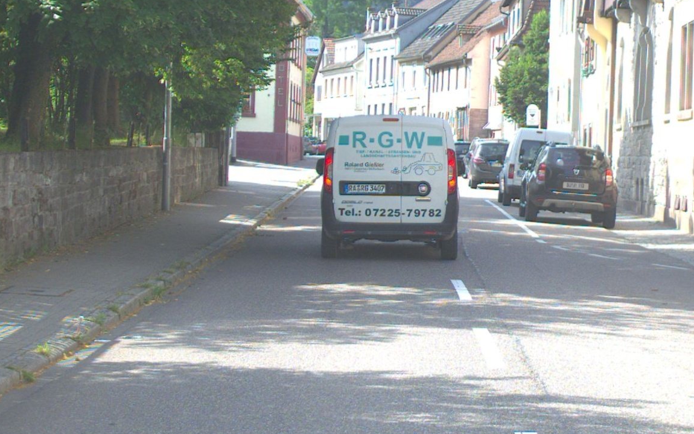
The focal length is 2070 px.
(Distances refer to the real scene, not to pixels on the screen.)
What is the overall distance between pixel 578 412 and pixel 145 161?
20294mm

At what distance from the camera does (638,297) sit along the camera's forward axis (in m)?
20.4

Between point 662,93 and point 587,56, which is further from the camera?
point 587,56

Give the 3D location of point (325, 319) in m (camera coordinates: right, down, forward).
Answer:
(-0.17, 0.83, 16.99)

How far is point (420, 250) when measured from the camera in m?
27.5

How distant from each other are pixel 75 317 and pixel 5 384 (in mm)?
3928

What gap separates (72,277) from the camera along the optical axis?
1953 cm

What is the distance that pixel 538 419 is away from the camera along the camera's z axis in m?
11.1

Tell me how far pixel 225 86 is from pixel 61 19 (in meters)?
19.5

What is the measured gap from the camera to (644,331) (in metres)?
16.8

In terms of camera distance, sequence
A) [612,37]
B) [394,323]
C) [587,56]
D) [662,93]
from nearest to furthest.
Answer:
[394,323] → [662,93] → [612,37] → [587,56]

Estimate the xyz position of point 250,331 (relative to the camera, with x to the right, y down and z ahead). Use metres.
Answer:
(-0.74, 0.87, 15.91)

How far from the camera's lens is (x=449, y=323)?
1677 centimetres

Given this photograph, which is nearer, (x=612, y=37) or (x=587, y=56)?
(x=612, y=37)

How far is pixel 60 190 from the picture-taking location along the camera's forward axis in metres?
22.9

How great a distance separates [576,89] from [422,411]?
221ft

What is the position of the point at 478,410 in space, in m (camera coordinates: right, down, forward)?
(0.72, 1.05, 11.36)

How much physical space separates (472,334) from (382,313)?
6.39ft

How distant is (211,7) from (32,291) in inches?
287

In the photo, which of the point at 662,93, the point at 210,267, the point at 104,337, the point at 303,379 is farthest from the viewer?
the point at 662,93

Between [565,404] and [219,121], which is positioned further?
[219,121]

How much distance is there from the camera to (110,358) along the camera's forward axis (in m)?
13.9

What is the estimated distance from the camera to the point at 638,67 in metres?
55.9
